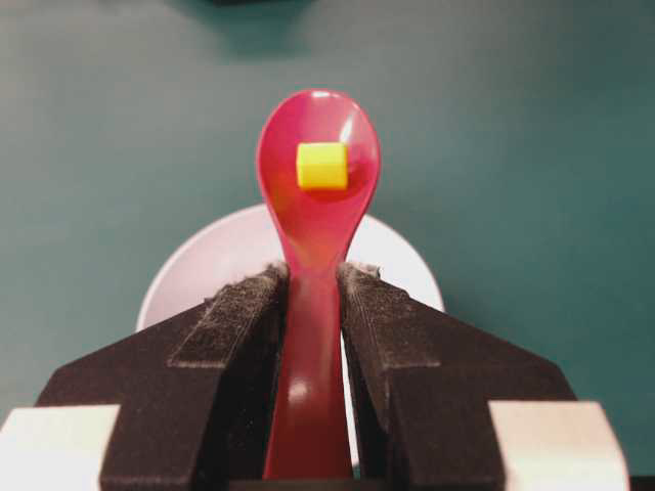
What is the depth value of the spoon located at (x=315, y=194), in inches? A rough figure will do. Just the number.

7

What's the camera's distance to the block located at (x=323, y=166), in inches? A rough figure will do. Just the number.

7

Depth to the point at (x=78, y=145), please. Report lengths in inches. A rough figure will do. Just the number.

20

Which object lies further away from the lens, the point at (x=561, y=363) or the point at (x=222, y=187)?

point at (x=222, y=187)

